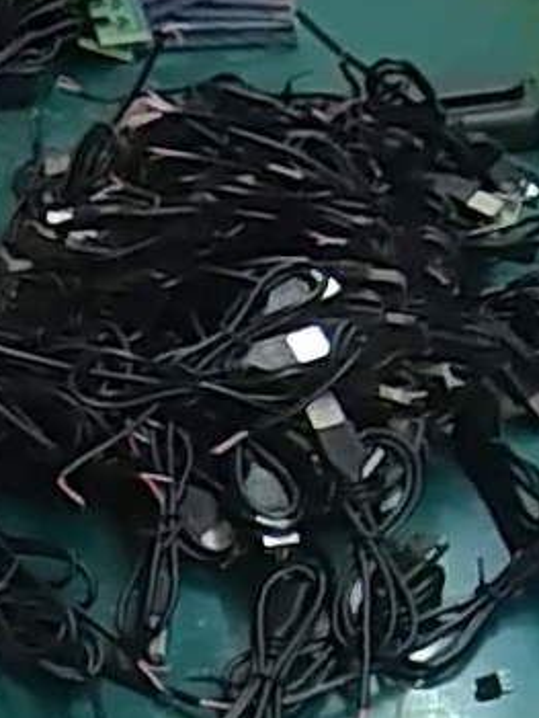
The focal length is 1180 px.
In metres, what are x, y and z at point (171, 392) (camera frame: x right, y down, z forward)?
(-0.034, 0.012, 0.398)

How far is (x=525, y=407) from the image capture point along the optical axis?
442mm

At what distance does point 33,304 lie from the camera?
46.5cm

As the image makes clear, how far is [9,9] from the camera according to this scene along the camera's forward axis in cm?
64.3

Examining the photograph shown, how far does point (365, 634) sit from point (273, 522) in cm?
4.6

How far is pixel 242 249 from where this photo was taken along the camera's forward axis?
0.450m

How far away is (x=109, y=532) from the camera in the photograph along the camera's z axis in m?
0.400

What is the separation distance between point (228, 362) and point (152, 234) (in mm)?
82

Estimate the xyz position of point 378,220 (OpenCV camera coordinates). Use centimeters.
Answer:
(3.9, -5.0, 44.9)

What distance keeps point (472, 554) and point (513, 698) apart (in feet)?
0.164

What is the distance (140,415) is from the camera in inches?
15.62

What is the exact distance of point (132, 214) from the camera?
18.40 inches

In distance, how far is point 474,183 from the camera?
1.647 ft

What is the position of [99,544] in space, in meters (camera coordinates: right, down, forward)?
(-0.059, 0.064, 0.399)

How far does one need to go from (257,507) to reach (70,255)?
145mm

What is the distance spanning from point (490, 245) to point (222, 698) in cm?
21.5

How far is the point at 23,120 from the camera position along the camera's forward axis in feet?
2.121

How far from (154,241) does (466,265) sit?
120 millimetres
